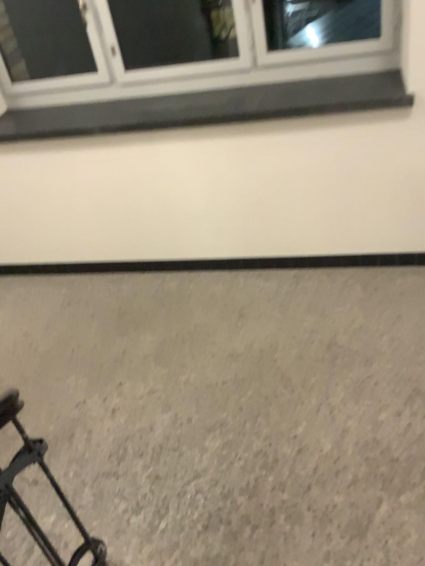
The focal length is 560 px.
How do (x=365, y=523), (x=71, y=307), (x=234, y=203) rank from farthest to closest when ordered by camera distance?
1. (x=71, y=307)
2. (x=234, y=203)
3. (x=365, y=523)

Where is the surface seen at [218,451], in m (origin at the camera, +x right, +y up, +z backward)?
(0.03, -0.73, -2.45)

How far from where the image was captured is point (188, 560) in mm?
2077

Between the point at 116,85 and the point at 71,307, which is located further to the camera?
the point at 71,307

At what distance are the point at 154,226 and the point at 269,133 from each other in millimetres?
915

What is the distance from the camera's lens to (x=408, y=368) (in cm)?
263

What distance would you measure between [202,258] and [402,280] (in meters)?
1.16

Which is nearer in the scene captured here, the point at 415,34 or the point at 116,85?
the point at 415,34

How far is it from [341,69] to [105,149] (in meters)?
1.33

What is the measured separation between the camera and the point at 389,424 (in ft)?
7.89

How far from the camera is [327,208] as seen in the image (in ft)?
10.1

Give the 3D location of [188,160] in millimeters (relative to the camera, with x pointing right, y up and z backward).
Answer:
(-129, 674, -3079)

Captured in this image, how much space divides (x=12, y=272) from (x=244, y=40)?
216cm

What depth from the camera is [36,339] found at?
329cm

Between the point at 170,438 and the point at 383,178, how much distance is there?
1.68m

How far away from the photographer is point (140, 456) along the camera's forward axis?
8.19 feet

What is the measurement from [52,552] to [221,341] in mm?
1623

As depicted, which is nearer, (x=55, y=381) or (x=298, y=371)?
(x=298, y=371)

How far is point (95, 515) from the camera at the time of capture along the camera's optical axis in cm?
229

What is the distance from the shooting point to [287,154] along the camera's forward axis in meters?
2.95

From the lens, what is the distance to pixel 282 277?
11.0 feet

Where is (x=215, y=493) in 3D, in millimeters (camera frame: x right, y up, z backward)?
(13, -853, -2285)

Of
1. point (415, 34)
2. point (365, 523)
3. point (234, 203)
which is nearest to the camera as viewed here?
point (365, 523)
